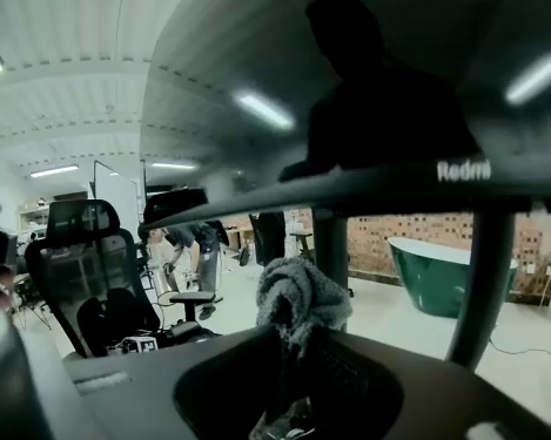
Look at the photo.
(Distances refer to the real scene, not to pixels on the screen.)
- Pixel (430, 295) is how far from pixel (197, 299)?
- 179.1 centimeters.
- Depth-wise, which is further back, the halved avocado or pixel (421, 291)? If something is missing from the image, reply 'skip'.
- skip
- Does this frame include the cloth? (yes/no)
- Yes.
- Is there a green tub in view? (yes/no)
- Yes.
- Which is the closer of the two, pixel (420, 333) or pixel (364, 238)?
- Pixel (420, 333).
